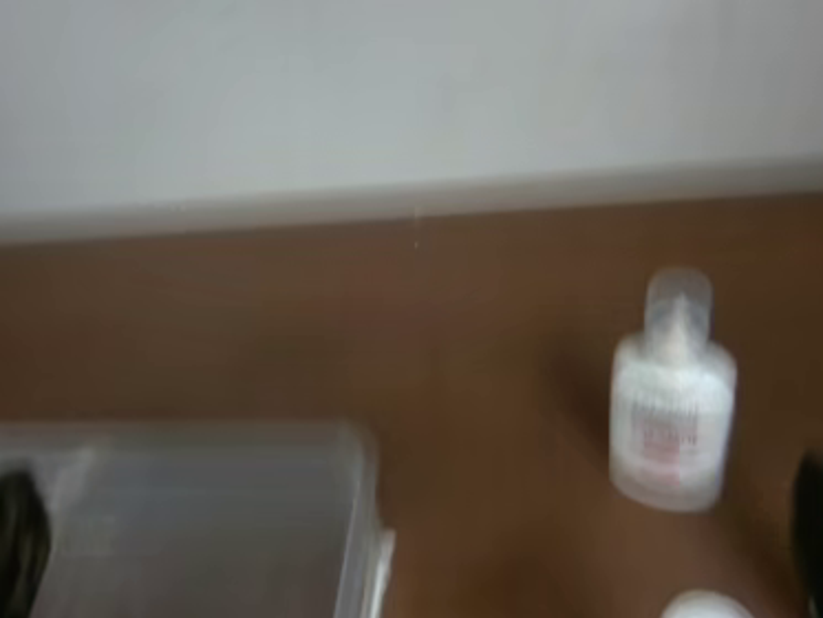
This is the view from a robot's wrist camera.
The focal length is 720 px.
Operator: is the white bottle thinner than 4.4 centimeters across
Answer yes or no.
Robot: No.
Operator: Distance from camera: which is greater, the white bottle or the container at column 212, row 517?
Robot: container
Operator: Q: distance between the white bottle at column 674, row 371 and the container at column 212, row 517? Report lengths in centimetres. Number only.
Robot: 28.6
